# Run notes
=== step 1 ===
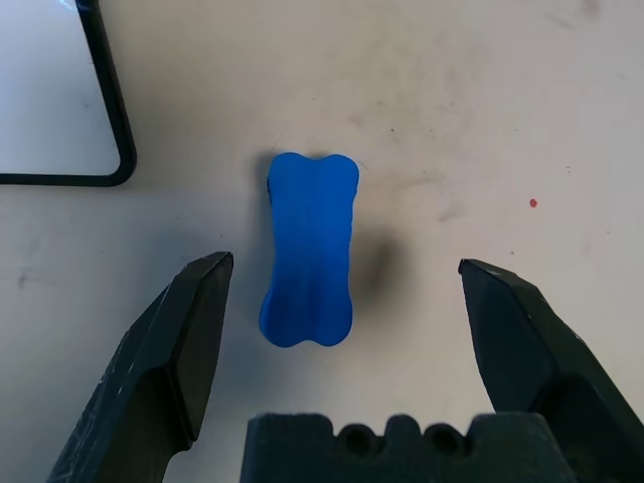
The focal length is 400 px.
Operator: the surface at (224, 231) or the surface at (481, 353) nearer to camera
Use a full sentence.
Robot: Of the surface at (224, 231) and the surface at (481, 353), nearest the camera position is the surface at (481, 353).
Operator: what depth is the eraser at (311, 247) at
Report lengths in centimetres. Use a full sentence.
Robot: From the lens, the eraser at (311, 247) is about 13.6 centimetres away.
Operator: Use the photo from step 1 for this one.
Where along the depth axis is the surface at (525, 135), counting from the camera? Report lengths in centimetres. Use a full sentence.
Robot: The surface at (525, 135) appears at a camera distance of 15.0 centimetres.
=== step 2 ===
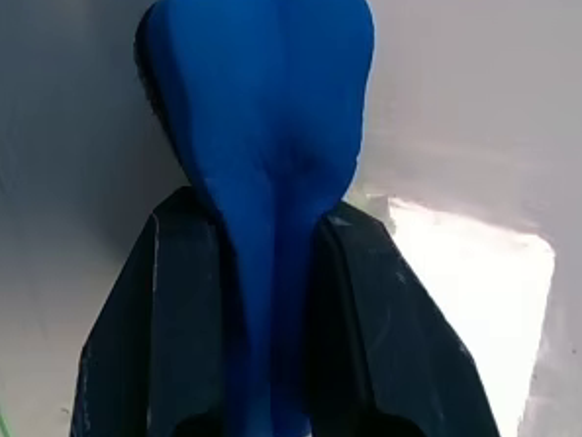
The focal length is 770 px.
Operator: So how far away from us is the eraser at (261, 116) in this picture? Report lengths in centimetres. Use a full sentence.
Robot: The eraser at (261, 116) has a depth from the camera of 11.0 centimetres.
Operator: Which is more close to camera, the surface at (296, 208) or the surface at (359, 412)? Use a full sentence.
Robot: Of the surface at (296, 208) and the surface at (359, 412), the one in front from the camera's view is the surface at (359, 412).
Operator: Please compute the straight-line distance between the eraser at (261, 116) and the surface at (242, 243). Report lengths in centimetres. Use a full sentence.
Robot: As the crow flies, the eraser at (261, 116) to the surface at (242, 243) is 1.8 centimetres.
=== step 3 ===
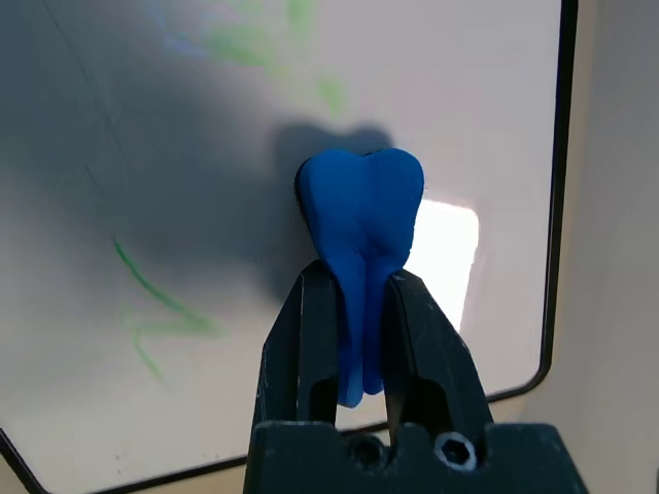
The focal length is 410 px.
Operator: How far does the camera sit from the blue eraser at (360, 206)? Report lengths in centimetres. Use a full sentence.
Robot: The camera sees the blue eraser at (360, 206) at a depth of 10.9 centimetres.
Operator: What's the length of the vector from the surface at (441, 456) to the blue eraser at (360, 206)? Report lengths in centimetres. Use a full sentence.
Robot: The real-world distance between the surface at (441, 456) and the blue eraser at (360, 206) is approximately 6.5 centimetres.
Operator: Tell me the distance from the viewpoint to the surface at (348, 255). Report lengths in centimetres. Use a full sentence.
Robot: Relative to the camera, the surface at (348, 255) sits at a depth of 11.0 centimetres.
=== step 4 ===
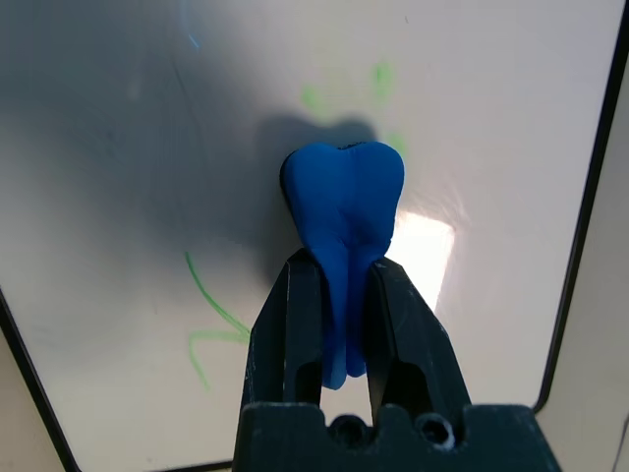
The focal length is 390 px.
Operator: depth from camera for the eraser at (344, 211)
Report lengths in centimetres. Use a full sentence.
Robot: The photo places the eraser at (344, 211) at a depth of 10.8 centimetres.
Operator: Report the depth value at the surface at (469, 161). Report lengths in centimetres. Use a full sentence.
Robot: In this image, the depth of the surface at (469, 161) is roughly 14.3 centimetres.
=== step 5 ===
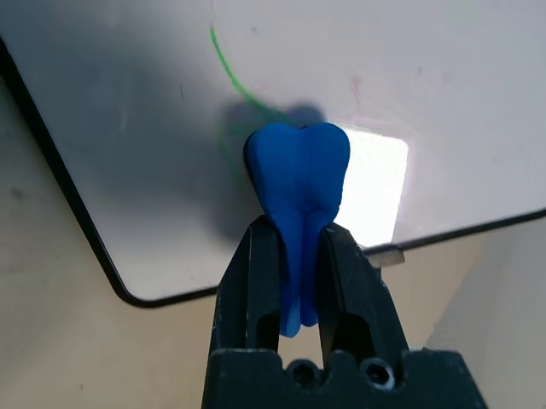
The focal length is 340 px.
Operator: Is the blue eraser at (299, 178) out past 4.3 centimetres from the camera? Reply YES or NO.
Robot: YES
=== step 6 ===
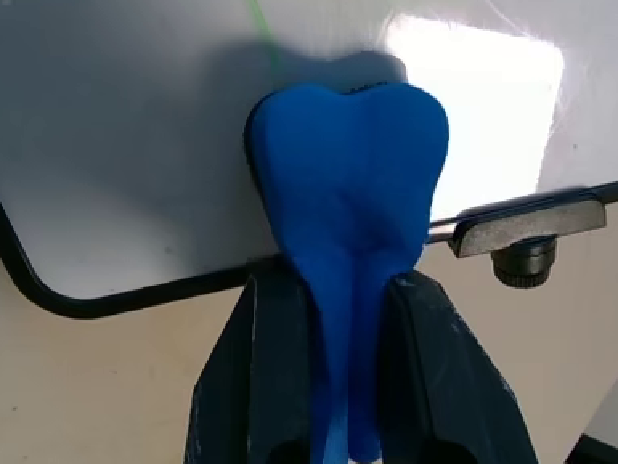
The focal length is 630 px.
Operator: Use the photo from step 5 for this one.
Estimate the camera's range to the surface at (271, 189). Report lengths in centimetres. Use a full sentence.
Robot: As far as I can tell, the surface at (271, 189) is 10.4 centimetres from the camera.
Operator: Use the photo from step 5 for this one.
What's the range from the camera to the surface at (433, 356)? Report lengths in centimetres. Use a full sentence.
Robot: The distance between the camera and the surface at (433, 356) comes out to 6.4 centimetres.
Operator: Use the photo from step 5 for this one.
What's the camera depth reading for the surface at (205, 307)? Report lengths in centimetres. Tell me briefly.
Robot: The camera depth at the surface at (205, 307) is 15.8 centimetres.
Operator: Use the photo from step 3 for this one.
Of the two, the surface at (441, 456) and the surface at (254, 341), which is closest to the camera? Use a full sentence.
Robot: Looking at the surface at (441, 456) and the surface at (254, 341), what sits nearer the lens is the surface at (441, 456).
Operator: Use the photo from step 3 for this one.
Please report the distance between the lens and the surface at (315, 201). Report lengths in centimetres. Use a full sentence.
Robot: Relative to the camera, the surface at (315, 201) sits at a depth of 10.7 centimetres.
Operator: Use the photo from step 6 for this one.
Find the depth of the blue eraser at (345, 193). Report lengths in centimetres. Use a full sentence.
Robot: The blue eraser at (345, 193) appears at a camera distance of 10.4 centimetres.
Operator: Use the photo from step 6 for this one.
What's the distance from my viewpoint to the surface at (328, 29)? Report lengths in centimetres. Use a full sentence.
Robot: Looking through the camera, the surface at (328, 29) is about 10.8 centimetres away.
